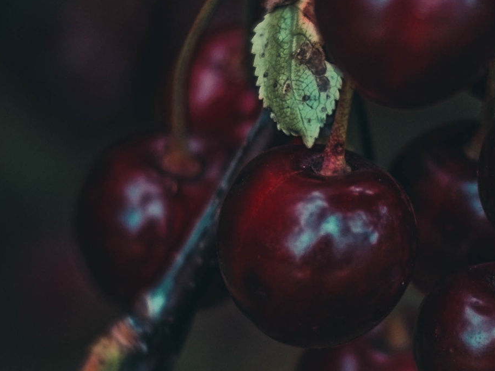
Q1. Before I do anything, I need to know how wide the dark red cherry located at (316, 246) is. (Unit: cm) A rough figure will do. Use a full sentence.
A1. The dark red cherry located at (316, 246) is approximately 2 cm in width.

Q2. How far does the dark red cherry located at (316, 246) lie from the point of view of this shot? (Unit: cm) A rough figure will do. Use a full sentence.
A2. The distance from the camera to the dark red cherry located at (316, 246) comes out to 16 cm.

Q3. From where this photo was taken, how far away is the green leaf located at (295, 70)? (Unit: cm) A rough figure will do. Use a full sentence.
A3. The camera is separated from the green leaf located at (295, 70) by 18 cm.

